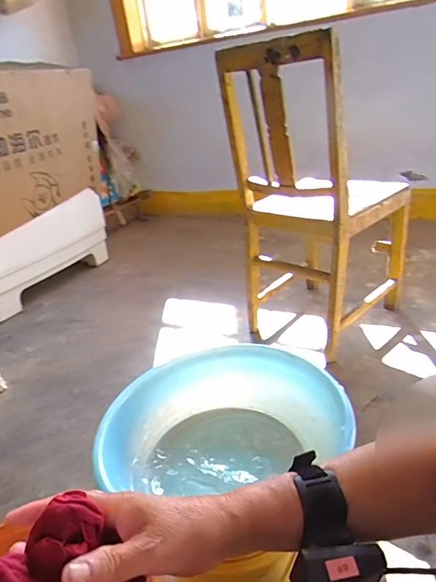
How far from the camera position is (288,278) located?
4.745 ft

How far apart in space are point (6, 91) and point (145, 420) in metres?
1.51

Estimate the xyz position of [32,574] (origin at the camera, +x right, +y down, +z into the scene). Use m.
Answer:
(-0.116, 0.177, 0.254)

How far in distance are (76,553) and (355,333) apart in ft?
4.16

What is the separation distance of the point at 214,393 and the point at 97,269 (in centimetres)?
152.0

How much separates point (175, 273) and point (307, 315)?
74.7 cm

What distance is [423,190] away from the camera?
2128 millimetres

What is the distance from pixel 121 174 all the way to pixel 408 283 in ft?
6.49

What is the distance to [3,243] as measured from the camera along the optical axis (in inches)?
66.22

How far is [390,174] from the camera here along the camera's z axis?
207.0 centimetres

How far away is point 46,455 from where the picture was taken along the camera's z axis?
1.03m

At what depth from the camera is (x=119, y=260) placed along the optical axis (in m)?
2.11

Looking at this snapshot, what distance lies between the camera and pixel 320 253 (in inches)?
62.20

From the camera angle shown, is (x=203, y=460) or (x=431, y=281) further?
(x=431, y=281)

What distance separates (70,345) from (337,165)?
3.594ft

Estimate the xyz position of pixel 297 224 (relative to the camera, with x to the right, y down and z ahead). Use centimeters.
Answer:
(22.0, -18.3, 115.2)

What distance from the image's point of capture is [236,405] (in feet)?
2.38

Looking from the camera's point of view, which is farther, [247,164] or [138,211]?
[138,211]

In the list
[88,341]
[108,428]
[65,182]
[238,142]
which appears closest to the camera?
[108,428]

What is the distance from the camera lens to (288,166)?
1085mm

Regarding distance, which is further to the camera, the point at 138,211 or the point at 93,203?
the point at 138,211

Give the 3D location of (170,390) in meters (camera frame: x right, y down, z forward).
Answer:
(-0.082, 0.173, 0.714)

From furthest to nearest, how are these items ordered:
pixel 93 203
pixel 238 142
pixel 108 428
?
pixel 93 203
pixel 238 142
pixel 108 428
